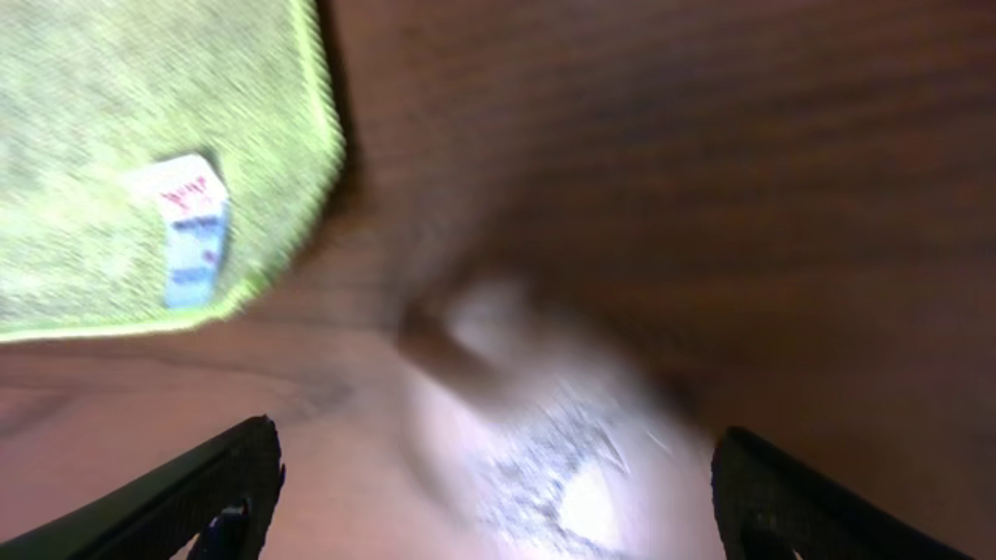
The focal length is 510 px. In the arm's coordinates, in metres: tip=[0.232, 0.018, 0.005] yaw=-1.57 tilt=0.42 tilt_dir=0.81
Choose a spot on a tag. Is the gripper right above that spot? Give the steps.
Tag: at (184, 185)
Spot straight below the gripper: (520, 421)
Offset right in the image ≈ -0.088 m
Offset up in the image ≈ 0.052 m
Image right, in the arm's axes = (cos(yaw), sin(yaw)) = (cos(-1.57), sin(-1.57)) = (0.001, -1.000)
Image up, in the arm's axes = (-sin(yaw), cos(yaw)) = (1.000, 0.001)
Move = offset right · image right + offset up · image up = -0.088 · (0.001, -1.000) + 0.052 · (1.000, 0.001) = (0.052, 0.088) m
New position = tip + move = (0.232, 0.018) + (0.052, 0.088) = (0.284, 0.106) m
Distance to move = √(0.052² + 0.088²) = 0.102 m
Lined up (within 0.02 m)? 0.102 ≥ 0.02, so no
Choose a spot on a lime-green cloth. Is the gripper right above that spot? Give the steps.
Lime-green cloth: at (143, 83)
Spot straight below the gripper: (520, 421)
Offset right in the image ≈ -0.099 m
Offset up in the image ≈ 0.078 m
Image right, in the arm's axes = (cos(yaw), sin(yaw)) = (cos(-1.57), sin(-1.57)) = (0.001, -1.000)
Image up, in the arm's axes = (-sin(yaw), cos(yaw)) = (1.000, 0.001)
Move = offset right · image right + offset up · image up = -0.099 · (0.001, -1.000) + 0.078 · (1.000, 0.001) = (0.078, 0.099) m
New position = tip + move = (0.232, 0.018) + (0.078, 0.099) = (0.310, 0.117) m
Distance to move = √(0.078² + 0.099²) = 0.126 m
Lined up (within 0.02 m)? 0.126 ≥ 0.02, so no
